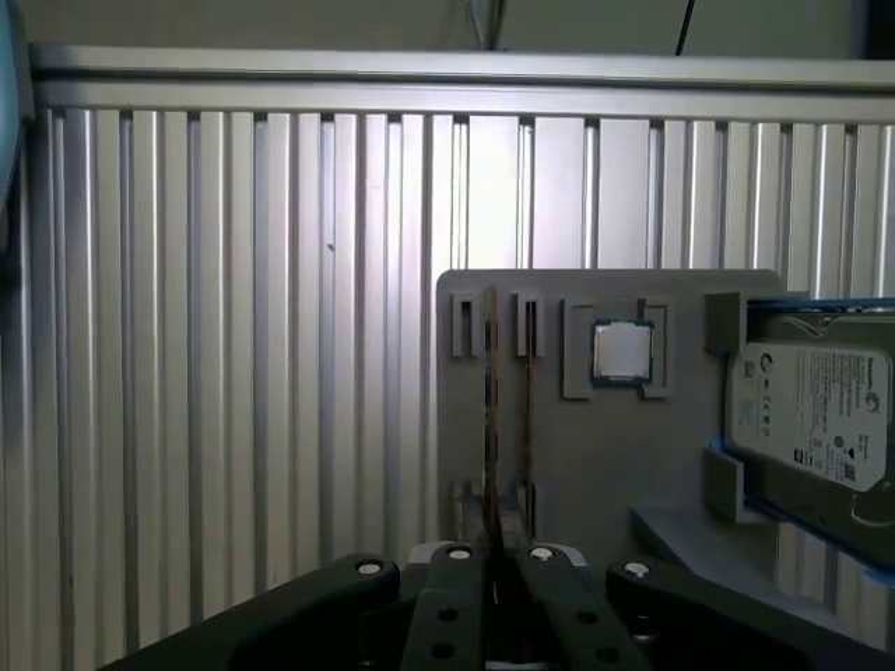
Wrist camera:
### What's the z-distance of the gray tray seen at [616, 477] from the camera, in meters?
About 0.327m.

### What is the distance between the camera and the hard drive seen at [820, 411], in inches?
Roughly 9.5in from the viewpoint.

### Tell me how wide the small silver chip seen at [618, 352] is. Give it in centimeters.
I'd estimate 3.3cm.

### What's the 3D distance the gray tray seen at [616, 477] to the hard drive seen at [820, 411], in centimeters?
It's about 11.8cm.

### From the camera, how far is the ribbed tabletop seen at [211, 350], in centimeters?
Approximately 33.1cm.

